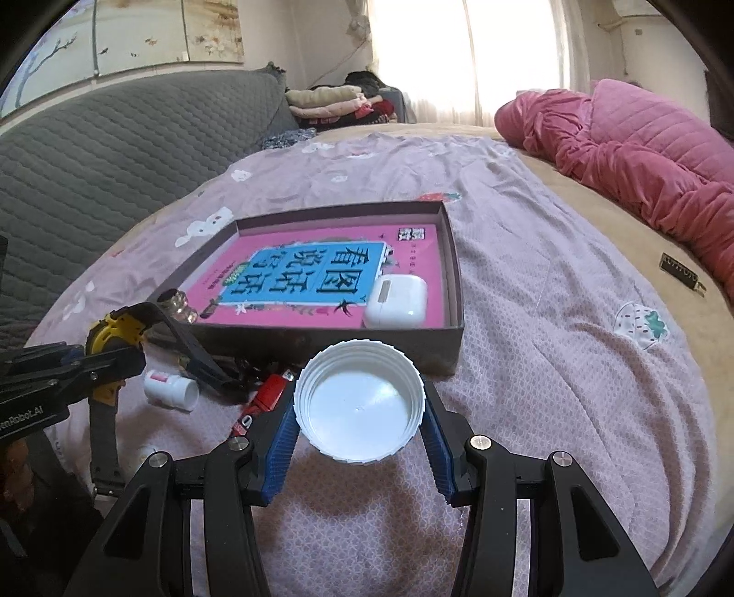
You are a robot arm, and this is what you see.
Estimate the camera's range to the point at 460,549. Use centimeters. 9.5 centimeters.
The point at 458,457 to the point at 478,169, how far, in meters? 0.608 meters.
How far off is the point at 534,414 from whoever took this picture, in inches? 5.5 inches.
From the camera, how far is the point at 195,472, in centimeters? 6.5 centimeters.
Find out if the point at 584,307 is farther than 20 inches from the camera No.
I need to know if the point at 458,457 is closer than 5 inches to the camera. Yes.
